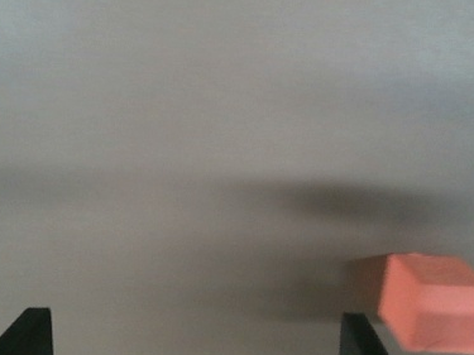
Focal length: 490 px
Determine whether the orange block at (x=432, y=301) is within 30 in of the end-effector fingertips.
Yes.

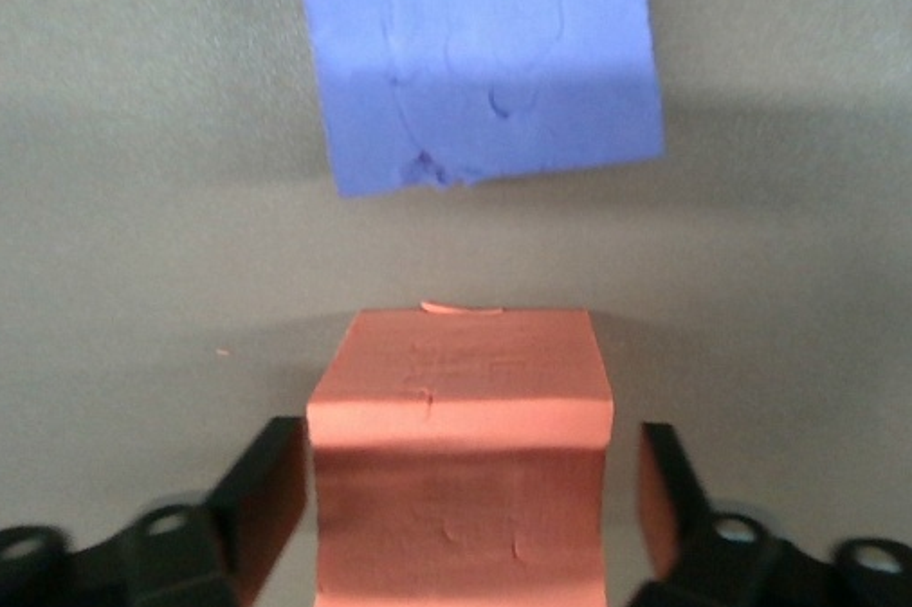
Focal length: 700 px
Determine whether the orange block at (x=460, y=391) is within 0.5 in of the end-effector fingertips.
No.

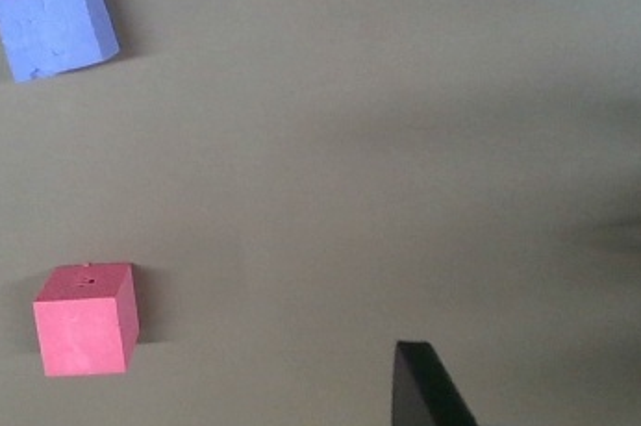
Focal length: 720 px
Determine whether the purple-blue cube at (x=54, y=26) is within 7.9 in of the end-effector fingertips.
No.

